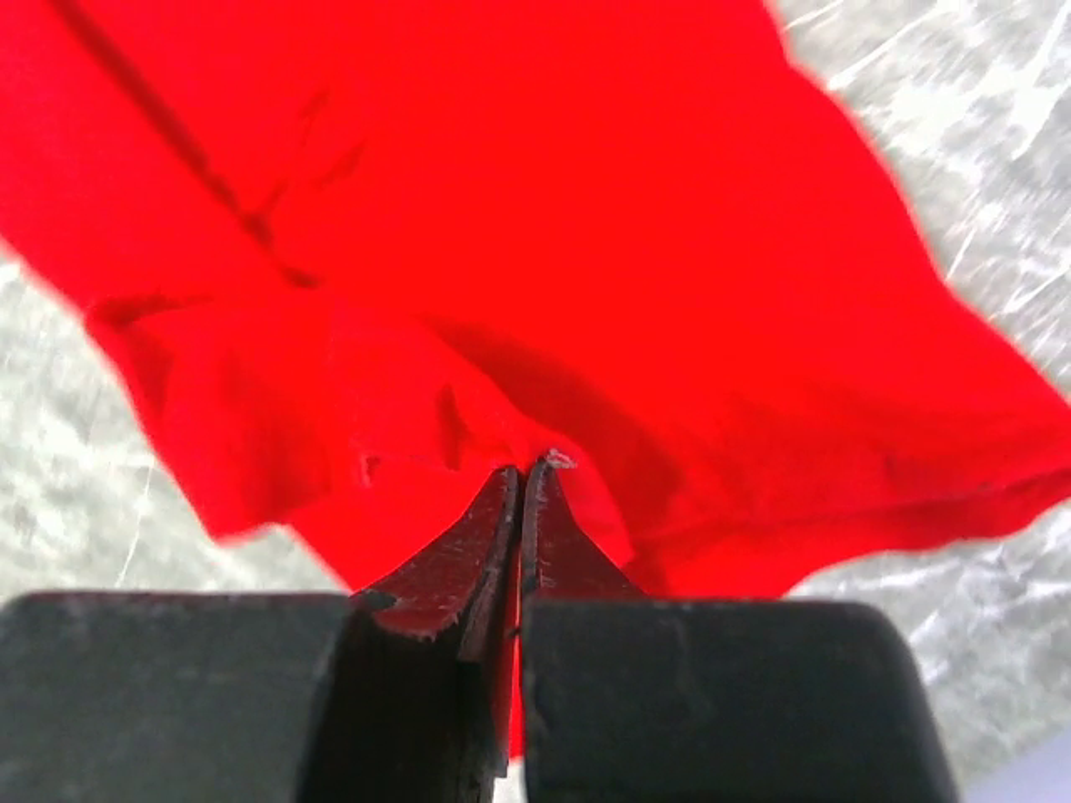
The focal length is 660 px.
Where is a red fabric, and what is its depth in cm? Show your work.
Location: (385, 250)
Edges: (66, 297), (953, 297)
Apparent span = 953 − 66 = 887 px
Real span ≈ 29.4 cm
Distance = focal length × real span ÷ apparent span = 660 × 29.4 ÷ 887 = 21.9 cm
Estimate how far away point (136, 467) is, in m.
0.257
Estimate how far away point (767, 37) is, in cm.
18.9
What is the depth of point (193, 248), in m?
0.217
